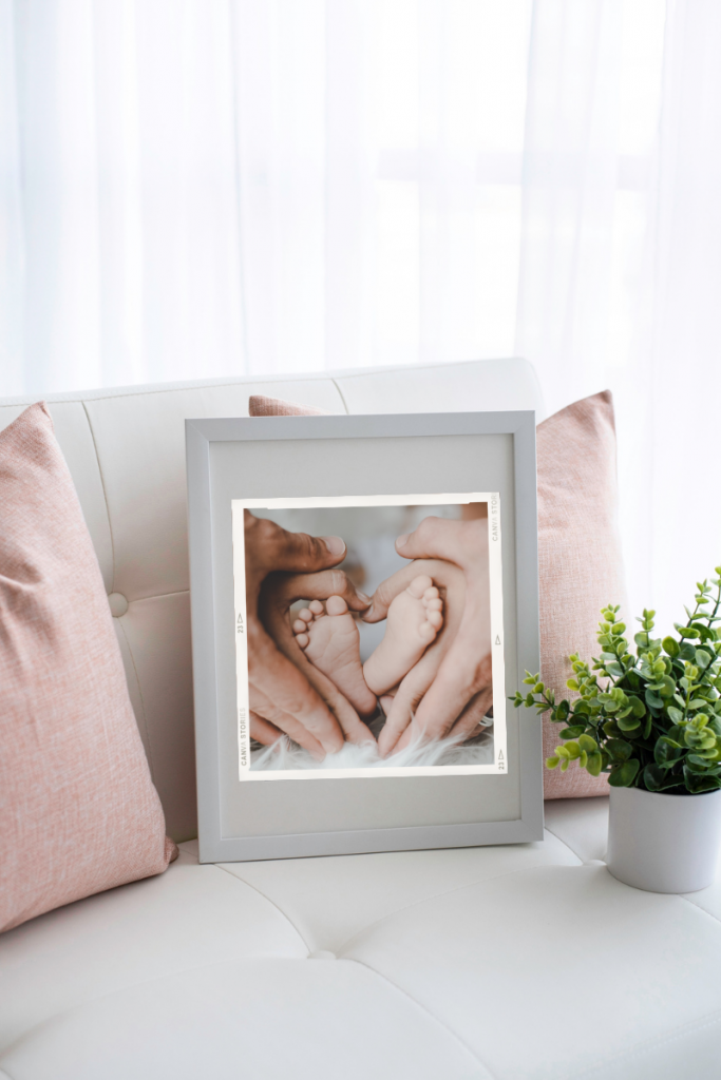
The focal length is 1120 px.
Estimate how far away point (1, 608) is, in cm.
92.1
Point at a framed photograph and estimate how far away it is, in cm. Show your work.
Pixel: (364, 633)
Opposite edges: (358, 850), (367, 416)
Size in pixels = √((367 - 358)² + (850 - 416)²) = 434 px
Actual size ≈ 41.2 cm
Depth = focal length · actual size / size in pixels = 1120 · 41.2 / 434 = 106.3 cm
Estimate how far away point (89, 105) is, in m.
1.503
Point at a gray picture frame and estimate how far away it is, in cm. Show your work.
Pixel: (212, 629)
Opposite edges: (352, 852), (361, 418)
Size in pixels = √((361 - 352)² + (852 - 418)²) = 434 px
Actual size ≈ 41.0 cm
Depth = focal length · actual size / size in pixels = 1120 · 41.0 / 434 = 105.8 cm
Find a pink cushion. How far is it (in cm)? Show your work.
Pixel: (564, 552)
Opposite edges: (544, 422), (602, 792)
Size in pixels = √((602 - 544)² + (792 - 422)²) = 375 px
Actual size ≈ 37.9 cm
Depth = focal length · actual size / size in pixels = 1120 · 37.9 / 375 = 113.2 cm
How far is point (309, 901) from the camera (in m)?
0.970
